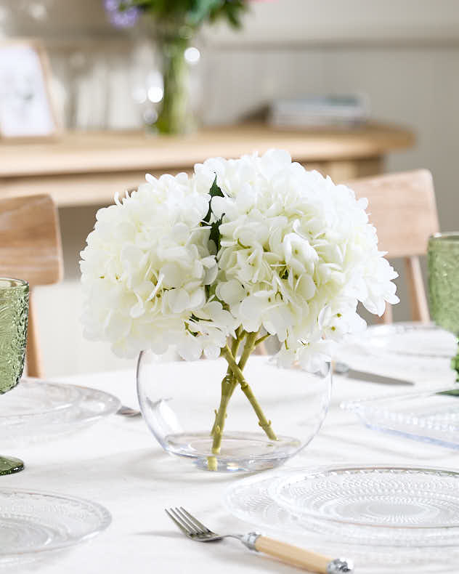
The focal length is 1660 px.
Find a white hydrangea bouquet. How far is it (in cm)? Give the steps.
Location: (233, 267)
Edge pixels: (83, 280), (383, 254)
Span in the image = sqrt((383 - 83)^2 + (280 - 254)^2) = 301 px
Real span ≈ 26.4 cm
Depth = focal length * real span / span in the image = 1660 * 26.4 / 301 = 145.6 cm
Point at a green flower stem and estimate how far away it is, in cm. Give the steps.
Location: (224, 400)
Edge pixels: (210, 469), (240, 328)
Span in the image = sqrt((240 - 210)^2 + (469 - 328)^2) = 144 px
Real span ≈ 13.2 cm
Depth = focal length * real span / span in the image = 1660 * 13.2 / 144 = 152.2 cm
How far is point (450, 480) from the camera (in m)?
1.48
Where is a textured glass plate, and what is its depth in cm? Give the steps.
Location: (409, 340)
Edge pixels: (356, 337), (457, 344)
Span in the image = sqrt((457 - 356)^2 + (344 - 337)^2) = 101 px
Real span ≈ 12.5 cm
Depth = focal length * real span / span in the image = 1660 * 12.5 / 101 = 205.4 cm
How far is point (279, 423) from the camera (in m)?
1.54
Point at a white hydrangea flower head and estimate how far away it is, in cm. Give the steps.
Location: (295, 252)
Edge pixels: (234, 160), (347, 332)
Span in the image = sqrt((347 - 234)^2 + (332 - 160)^2) = 206 px
Real span ≈ 17.9 cm
Depth = focal length * real span / span in the image = 1660 * 17.9 / 206 = 144.2 cm
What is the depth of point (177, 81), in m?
3.22
